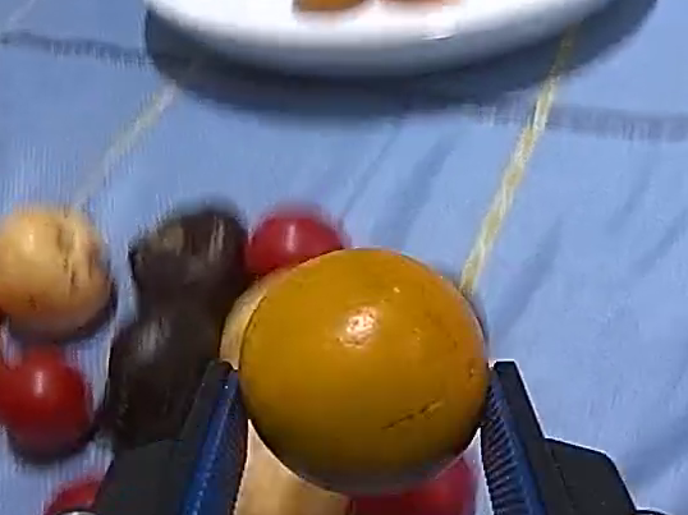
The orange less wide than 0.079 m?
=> Yep.
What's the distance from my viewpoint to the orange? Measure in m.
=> Approximately 0.103 m.
